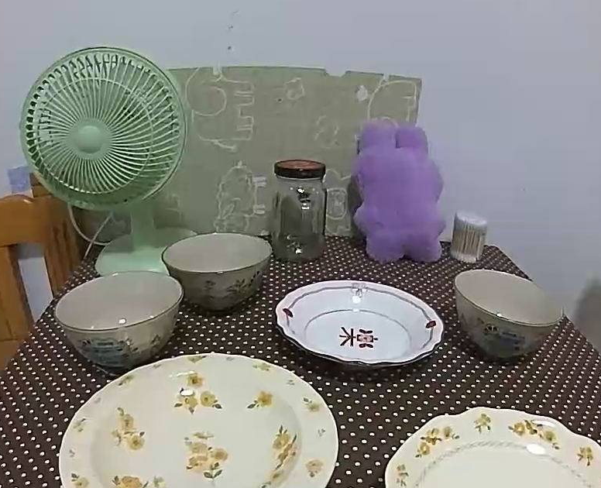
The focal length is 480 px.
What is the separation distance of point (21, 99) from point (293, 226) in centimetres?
50.2

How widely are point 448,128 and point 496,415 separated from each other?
1.795 ft

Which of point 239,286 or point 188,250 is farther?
point 188,250

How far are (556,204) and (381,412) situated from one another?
650 millimetres

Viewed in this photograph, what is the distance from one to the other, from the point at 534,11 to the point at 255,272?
0.667 m

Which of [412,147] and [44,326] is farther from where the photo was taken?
[412,147]

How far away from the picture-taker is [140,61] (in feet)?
1.639

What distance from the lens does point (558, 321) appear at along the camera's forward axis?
425 mm

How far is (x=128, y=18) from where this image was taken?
0.655m

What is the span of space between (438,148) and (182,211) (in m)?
0.438

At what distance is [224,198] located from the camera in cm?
77.9

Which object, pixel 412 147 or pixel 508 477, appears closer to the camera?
pixel 508 477

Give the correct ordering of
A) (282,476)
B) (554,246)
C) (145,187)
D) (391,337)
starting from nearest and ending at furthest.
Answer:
(282,476), (391,337), (145,187), (554,246)

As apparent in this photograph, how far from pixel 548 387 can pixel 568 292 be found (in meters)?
0.562

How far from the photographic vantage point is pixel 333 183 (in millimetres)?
786

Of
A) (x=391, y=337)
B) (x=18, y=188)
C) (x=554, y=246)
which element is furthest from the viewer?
(x=554, y=246)

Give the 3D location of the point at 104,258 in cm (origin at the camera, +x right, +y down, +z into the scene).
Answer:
(-28.6, 1.0, 66.1)

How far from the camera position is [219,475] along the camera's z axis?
0.307 metres

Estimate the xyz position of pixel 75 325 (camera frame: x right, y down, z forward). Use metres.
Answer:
(-0.211, 0.068, 0.408)

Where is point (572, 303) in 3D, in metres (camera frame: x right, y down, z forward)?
(0.589, 0.093, 0.909)

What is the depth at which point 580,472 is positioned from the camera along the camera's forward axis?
298 millimetres

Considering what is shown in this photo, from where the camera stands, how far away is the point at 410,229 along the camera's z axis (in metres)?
0.691

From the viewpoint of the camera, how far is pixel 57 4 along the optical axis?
0.626m
